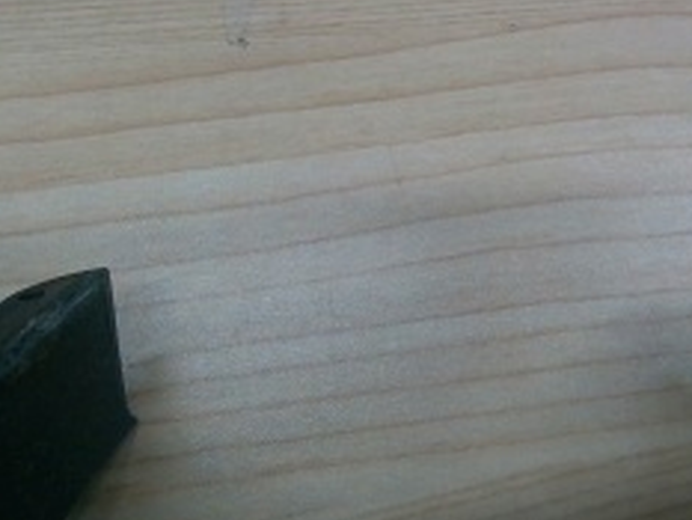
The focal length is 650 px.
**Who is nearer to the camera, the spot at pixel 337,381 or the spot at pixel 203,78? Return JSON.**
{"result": "spot at pixel 337,381"}

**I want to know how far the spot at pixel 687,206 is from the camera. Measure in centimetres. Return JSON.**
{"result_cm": 11.2}

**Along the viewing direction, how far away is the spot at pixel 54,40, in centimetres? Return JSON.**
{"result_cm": 13.1}

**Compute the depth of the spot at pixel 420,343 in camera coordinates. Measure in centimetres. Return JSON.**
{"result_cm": 10.1}

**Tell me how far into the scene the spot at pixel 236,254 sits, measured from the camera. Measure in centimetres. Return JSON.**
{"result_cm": 10.9}

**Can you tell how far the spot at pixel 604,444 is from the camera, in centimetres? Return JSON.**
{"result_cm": 9.4}

